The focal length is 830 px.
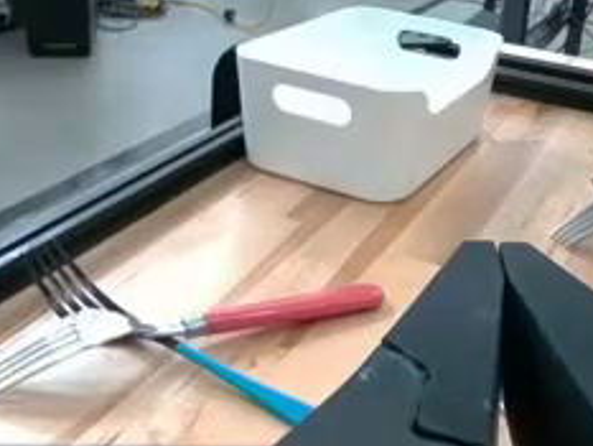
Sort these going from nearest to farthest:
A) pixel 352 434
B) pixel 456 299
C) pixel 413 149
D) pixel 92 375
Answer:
1. pixel 352 434
2. pixel 456 299
3. pixel 92 375
4. pixel 413 149

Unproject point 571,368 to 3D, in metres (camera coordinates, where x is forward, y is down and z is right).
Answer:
(0.070, 0.013, 0.024)

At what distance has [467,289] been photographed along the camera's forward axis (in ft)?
0.287

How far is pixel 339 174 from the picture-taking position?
1.790 feet

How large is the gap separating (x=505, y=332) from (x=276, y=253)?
1.324 feet

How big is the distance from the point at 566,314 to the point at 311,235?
425 mm

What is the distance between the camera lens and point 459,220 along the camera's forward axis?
20.72 inches

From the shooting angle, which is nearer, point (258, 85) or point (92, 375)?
point (92, 375)

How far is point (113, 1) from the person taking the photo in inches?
163.52

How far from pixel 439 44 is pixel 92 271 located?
1.169ft

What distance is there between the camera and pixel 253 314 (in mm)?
416

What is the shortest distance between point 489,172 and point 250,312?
258 mm

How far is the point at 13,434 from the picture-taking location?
0.356 metres

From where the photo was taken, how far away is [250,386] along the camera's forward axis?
37.7cm

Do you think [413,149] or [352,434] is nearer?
[352,434]

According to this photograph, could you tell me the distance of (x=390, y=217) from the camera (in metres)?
0.528

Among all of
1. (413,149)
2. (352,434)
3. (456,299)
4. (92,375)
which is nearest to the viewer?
(352,434)

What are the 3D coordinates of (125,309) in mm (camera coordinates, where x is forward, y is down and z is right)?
(429, 41, -81)

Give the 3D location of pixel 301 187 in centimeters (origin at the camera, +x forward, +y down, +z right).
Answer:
(56.6, -2.5, 0.5)

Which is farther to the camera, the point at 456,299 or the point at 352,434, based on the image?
the point at 456,299

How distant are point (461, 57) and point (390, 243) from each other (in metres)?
0.229

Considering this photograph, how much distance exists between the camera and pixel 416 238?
0.505m
